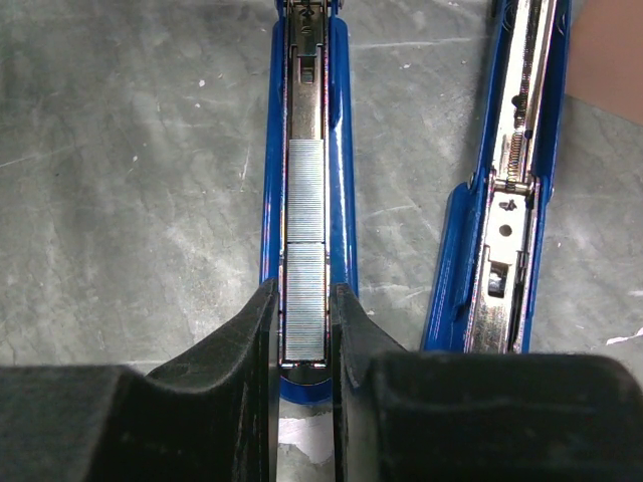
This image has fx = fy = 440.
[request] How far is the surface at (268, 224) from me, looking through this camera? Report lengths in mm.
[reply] Roughly 145 millimeters from the viewpoint.
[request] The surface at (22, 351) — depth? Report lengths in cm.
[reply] I'd say 17.9 centimeters.
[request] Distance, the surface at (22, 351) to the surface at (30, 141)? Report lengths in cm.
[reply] Looks like 9.6 centimeters.
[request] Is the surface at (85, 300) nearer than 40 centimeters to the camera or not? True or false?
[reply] True
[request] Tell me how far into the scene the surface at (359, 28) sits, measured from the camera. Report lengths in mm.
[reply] Depth: 188 millimeters.
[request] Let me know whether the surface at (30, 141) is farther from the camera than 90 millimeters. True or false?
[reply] True
